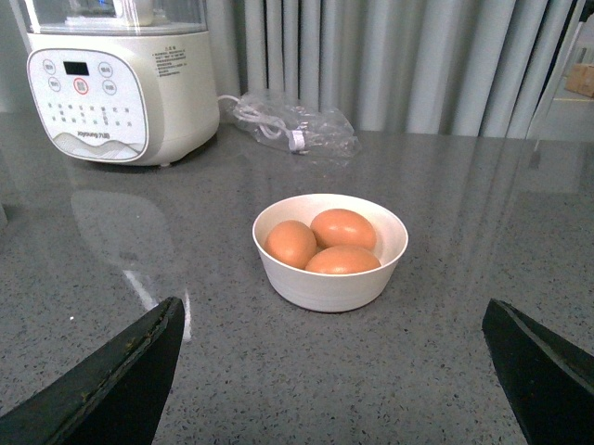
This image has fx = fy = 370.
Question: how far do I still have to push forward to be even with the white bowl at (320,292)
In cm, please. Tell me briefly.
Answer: Around 12.0 cm to go.

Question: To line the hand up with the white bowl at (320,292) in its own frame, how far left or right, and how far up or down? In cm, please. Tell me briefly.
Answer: Shift 0.7 cm right and 9.5 cm down.

